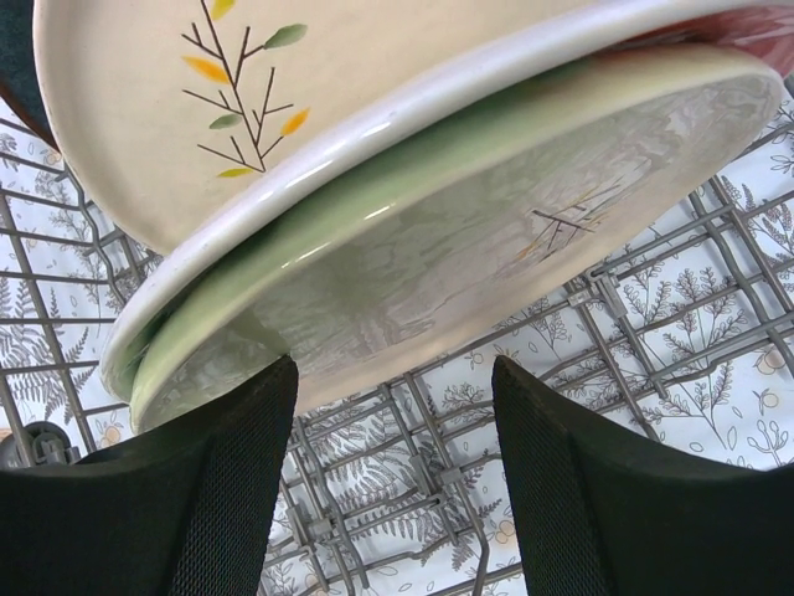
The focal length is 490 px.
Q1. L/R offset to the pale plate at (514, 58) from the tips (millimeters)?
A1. Close to 18 mm right.

